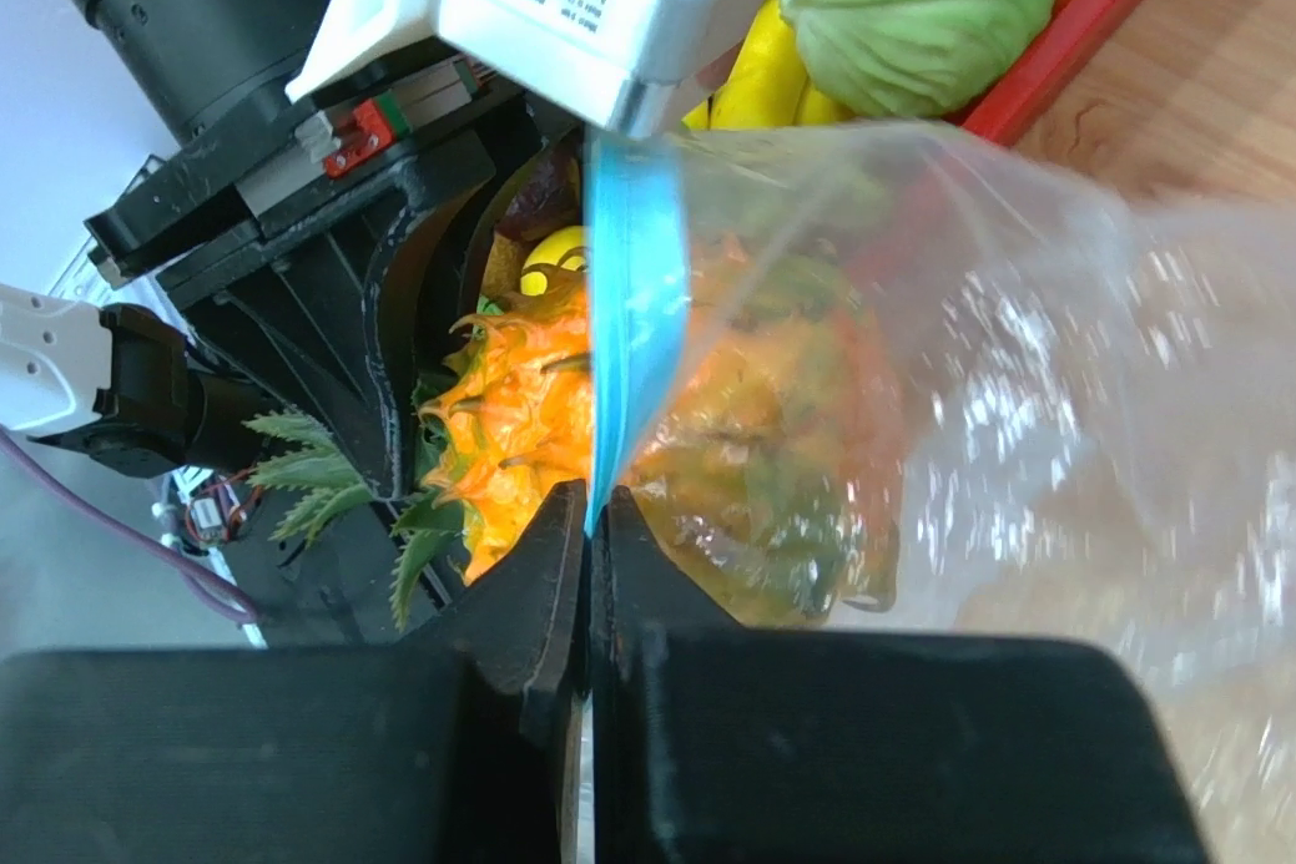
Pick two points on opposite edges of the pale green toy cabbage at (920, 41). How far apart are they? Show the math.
Actual size ≈ 8.4 cm
Opposite edges: (798, 41), (1029, 41)
Apparent size = 1029 - 798 = 231 px
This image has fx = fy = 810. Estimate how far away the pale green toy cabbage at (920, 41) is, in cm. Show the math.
Distance = focal length × actual size / apparent size = 810 × 8.4 / 231 = 29.5 cm
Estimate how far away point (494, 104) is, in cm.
16.0
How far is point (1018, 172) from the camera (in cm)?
30.8
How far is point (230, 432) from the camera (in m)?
0.52
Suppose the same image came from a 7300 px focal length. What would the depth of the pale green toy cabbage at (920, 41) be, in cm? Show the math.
Distance = focal length × actual size / apparent size = 7300 × 8.4 / 231 = 265.5 cm
